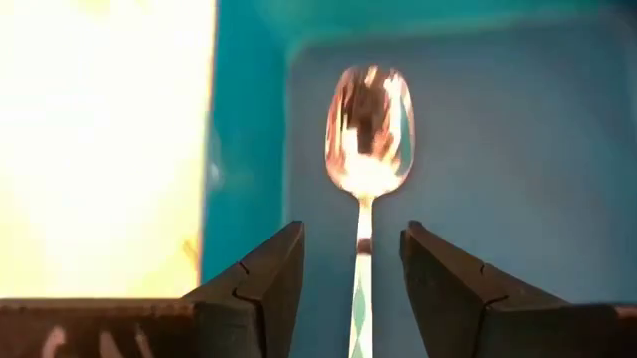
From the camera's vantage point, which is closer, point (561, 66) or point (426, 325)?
point (426, 325)

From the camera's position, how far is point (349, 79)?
5.74 inches

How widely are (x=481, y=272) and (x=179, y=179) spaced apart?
161 millimetres

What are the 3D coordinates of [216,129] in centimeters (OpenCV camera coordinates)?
(-3.7, -1.8, 11.7)

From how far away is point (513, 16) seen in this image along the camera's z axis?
0.163 metres

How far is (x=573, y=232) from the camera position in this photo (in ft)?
0.467

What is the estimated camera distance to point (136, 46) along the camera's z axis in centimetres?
20.4

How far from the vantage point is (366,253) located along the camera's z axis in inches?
6.05

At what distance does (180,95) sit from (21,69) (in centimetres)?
12.2

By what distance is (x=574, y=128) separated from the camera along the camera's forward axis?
0.150 metres

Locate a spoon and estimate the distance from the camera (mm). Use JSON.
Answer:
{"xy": [368, 129], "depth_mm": 144}

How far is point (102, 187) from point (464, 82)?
210 mm

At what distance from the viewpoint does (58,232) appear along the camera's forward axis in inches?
7.50

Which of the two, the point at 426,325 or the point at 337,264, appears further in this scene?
the point at 337,264

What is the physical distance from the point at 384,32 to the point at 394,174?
7.9cm

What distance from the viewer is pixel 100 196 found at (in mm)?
189

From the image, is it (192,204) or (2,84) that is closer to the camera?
(192,204)

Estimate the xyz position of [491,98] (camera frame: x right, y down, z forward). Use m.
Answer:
(0.086, -0.040, 0.159)
